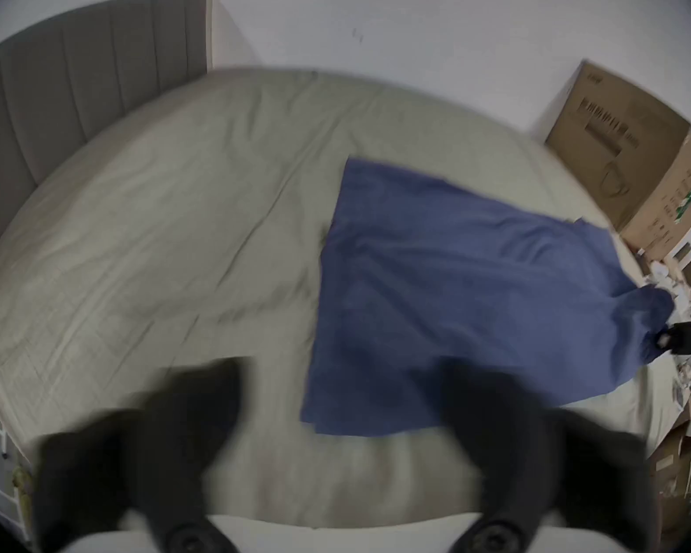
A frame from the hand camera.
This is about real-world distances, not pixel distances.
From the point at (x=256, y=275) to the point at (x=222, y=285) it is 1.2 inches.
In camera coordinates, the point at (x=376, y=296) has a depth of 8.1 inches.
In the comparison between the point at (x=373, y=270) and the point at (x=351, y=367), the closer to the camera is the point at (x=351, y=367).
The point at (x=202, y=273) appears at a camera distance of 7.5 inches.
